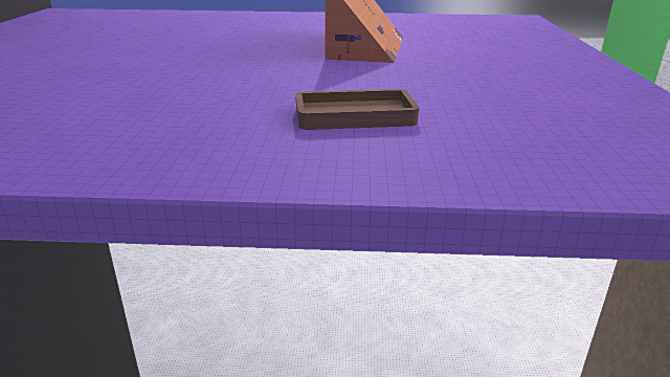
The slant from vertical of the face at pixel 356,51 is 0 deg.
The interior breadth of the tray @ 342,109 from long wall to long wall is 4.3cm.
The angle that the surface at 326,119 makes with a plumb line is 0 deg.
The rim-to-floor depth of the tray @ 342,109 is 0.8cm.
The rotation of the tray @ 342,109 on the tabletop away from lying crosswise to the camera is 6 deg.
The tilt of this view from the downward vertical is 62 deg.
